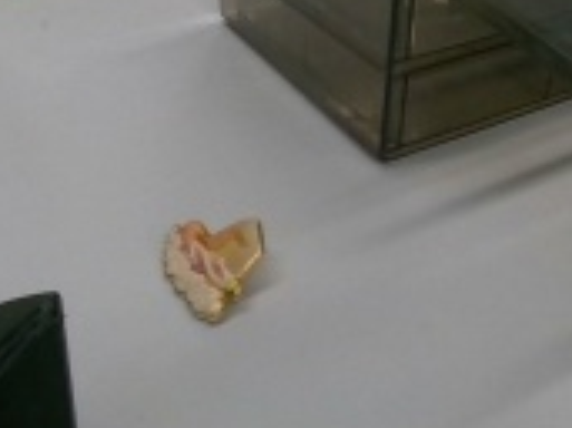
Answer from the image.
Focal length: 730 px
**Which one is less deep in the scene, the point at (x=523, y=416) or the trinket located at (x=215, y=269)?**
The point at (x=523, y=416)

**Looking at this photo, what's the depth of the point at (x=85, y=125)?**
0.29 m

**Between the point at (x=396, y=312) and the point at (x=11, y=75), which is nearer the lens?**
The point at (x=396, y=312)

**I'd like to know which is nearer the camera: the point at (x=463, y=8) or the point at (x=222, y=135).**
The point at (x=463, y=8)

**Where along the depth axis is the point at (x=473, y=222), counting from the camera?**
0.24 m

